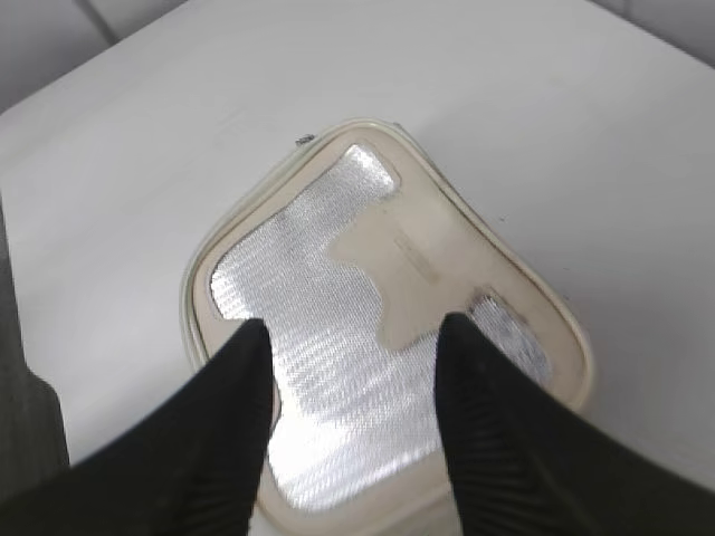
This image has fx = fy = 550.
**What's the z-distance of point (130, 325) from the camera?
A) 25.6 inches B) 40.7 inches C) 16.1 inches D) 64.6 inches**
C) 16.1 inches

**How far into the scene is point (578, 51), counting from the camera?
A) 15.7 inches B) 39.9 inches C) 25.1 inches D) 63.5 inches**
A) 15.7 inches

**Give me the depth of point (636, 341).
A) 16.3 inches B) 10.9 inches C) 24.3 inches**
B) 10.9 inches

